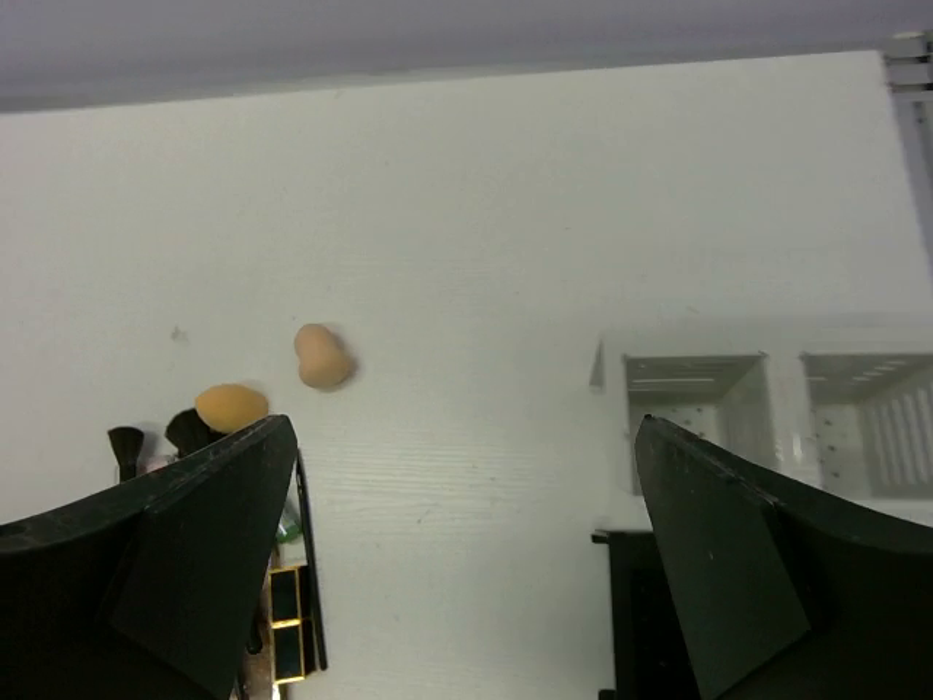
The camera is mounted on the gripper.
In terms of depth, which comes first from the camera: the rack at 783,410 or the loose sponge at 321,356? rack
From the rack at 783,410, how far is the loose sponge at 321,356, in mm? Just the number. 316
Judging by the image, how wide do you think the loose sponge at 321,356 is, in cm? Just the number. 4.2
